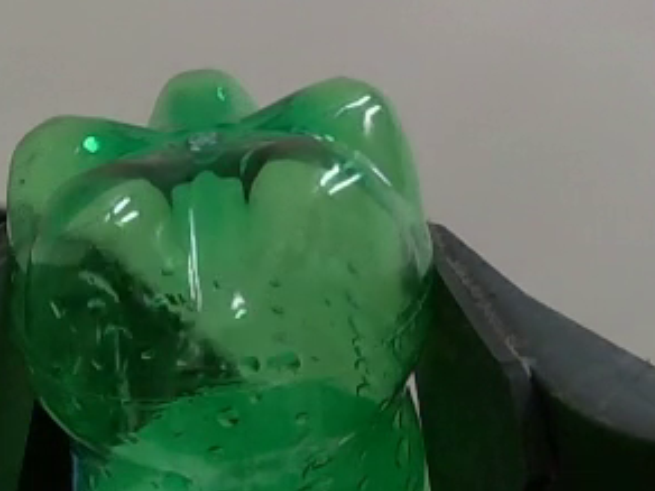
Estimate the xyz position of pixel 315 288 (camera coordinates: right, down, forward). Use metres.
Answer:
(-0.002, 0.005, 0.109)

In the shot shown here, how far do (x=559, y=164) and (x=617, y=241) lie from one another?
51mm

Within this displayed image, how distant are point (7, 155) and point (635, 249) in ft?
1.27

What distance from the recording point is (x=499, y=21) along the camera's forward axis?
0.48 metres

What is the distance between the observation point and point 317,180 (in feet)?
0.36

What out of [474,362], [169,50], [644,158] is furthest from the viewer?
[169,50]

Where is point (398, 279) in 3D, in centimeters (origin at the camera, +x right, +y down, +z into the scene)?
(0.9, 0.4, 11.5)

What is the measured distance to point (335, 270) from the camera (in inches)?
4.38

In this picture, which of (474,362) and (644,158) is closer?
(474,362)

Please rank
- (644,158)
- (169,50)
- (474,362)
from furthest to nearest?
(169,50), (644,158), (474,362)

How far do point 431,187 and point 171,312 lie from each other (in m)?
0.41

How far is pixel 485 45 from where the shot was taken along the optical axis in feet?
1.58

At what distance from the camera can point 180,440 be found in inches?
4.38

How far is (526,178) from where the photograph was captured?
1.619 ft

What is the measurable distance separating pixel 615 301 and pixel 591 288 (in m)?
0.01

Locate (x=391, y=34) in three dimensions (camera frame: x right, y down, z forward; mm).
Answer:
(36, -119, 492)

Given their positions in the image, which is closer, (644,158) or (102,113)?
(644,158)

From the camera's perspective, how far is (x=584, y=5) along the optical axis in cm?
46.6

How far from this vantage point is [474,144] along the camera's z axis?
1.625 feet

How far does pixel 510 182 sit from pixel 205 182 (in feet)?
1.32

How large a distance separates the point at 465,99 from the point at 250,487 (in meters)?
0.40

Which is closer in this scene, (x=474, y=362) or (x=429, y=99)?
(x=474, y=362)

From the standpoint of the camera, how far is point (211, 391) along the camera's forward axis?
0.11 m
